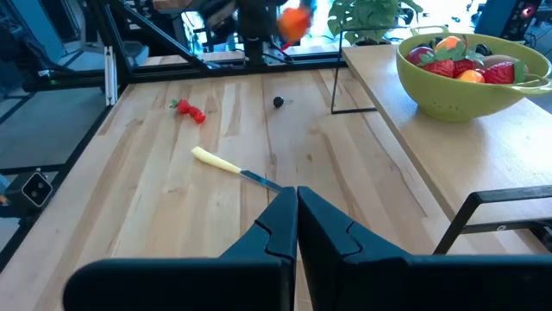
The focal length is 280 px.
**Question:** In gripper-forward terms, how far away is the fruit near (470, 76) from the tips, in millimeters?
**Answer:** 194 mm.

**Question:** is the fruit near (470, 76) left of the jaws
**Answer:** No.

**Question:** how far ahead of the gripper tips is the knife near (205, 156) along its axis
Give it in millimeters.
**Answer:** 383 mm.

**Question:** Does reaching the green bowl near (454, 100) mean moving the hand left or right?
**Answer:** Right.

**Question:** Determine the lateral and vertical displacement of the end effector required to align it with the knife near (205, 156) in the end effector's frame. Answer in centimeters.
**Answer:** Left 13.7 cm and down 12.8 cm.

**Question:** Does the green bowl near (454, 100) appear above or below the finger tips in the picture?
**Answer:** Above.

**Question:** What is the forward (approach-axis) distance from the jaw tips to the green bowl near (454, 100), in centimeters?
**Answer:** 19.8 cm.

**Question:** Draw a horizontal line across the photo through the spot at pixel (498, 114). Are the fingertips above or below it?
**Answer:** Below.

